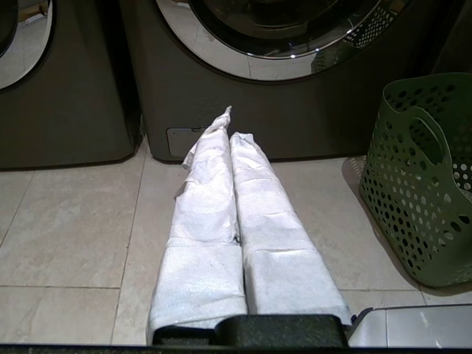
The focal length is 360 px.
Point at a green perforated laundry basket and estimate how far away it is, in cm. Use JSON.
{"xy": [454, 184], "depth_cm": 58.6}
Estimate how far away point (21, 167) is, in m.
1.065
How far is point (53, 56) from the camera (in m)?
0.818
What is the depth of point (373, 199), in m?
0.877
